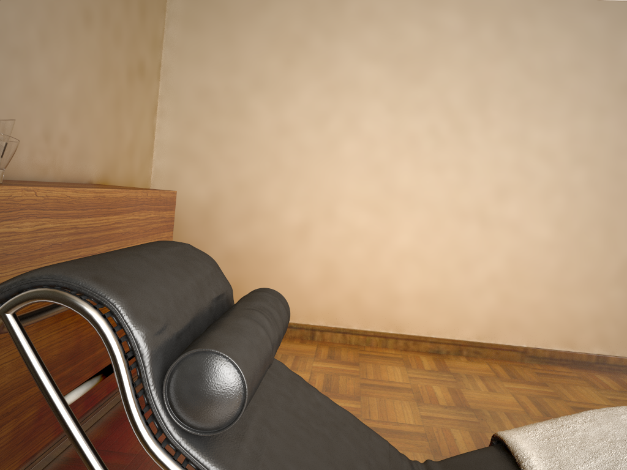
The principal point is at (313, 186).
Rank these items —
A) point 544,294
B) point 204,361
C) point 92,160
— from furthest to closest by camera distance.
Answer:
1. point 544,294
2. point 92,160
3. point 204,361

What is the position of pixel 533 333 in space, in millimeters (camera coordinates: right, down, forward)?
(1378, 926, 3395)

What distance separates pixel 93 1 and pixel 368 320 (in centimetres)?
241

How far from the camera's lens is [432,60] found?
3.47 meters

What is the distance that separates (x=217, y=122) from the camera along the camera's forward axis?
3.56 metres

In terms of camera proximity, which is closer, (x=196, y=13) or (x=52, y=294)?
(x=52, y=294)

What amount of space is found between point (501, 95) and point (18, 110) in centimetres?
271

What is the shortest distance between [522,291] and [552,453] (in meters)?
2.40

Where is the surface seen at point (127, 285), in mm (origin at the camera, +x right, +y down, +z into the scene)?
(-300, 159, 869)

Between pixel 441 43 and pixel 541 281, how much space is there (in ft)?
5.36

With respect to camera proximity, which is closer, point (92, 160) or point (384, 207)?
point (92, 160)

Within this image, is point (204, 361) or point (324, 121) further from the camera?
point (324, 121)

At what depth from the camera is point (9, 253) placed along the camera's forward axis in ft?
4.71

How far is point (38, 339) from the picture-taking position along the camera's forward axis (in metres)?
1.61

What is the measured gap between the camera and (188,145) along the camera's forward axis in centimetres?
357

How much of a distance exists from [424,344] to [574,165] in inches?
57.8

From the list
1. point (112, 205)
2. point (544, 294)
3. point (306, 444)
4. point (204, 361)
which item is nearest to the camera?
point (204, 361)

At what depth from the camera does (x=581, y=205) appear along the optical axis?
3.39 metres

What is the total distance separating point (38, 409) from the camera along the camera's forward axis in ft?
5.38

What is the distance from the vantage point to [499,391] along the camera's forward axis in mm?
2814

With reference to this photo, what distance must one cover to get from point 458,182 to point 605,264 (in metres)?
1.04

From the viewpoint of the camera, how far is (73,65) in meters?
2.50

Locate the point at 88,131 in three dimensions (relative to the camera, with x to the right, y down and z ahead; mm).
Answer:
(-1121, -271, 2694)
